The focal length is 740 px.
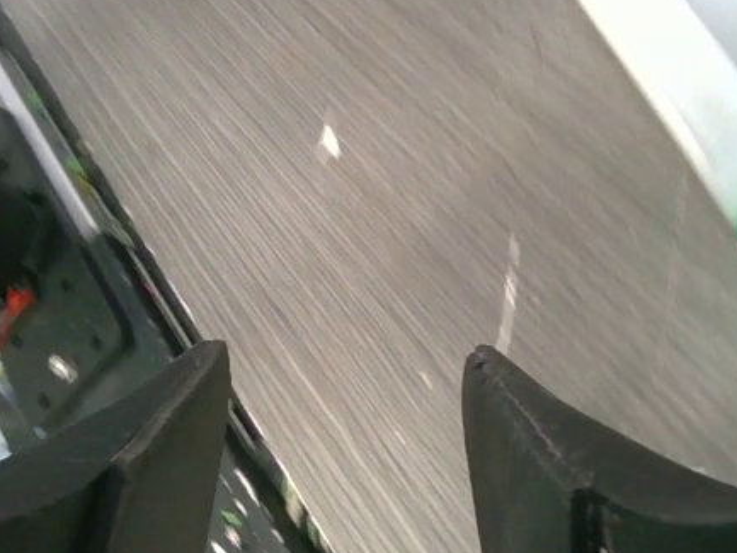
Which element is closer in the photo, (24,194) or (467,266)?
(467,266)

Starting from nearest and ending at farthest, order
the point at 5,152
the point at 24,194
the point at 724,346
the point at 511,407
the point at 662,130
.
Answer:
the point at 511,407 < the point at 724,346 < the point at 662,130 < the point at 24,194 < the point at 5,152

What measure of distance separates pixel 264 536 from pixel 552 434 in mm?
217

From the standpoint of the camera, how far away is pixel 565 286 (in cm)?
25.7

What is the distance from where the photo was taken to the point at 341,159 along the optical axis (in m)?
0.315

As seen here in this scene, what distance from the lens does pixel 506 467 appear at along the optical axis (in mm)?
109

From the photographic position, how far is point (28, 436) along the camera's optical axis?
1.151 feet

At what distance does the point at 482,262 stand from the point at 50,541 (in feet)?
0.727

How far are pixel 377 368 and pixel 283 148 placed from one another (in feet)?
0.370

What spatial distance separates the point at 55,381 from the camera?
349 millimetres

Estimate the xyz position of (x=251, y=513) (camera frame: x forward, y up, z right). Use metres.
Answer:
(0.292, -0.094, -0.047)

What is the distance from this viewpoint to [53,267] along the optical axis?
36.7 cm

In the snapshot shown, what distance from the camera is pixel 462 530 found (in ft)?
0.827

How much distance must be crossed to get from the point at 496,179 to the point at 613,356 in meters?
0.079

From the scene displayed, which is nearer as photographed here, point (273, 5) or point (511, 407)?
point (511, 407)

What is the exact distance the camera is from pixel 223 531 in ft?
0.967

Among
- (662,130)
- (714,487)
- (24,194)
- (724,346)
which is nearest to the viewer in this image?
(714,487)

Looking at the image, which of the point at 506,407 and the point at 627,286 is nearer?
the point at 506,407

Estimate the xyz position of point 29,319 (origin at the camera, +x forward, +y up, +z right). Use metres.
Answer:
(0.367, -0.021, -0.171)

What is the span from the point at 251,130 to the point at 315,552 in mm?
188

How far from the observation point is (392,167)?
301 millimetres

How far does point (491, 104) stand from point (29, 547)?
10.07 inches

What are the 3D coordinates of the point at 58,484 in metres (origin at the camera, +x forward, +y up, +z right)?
(0.077, -0.022, -0.033)
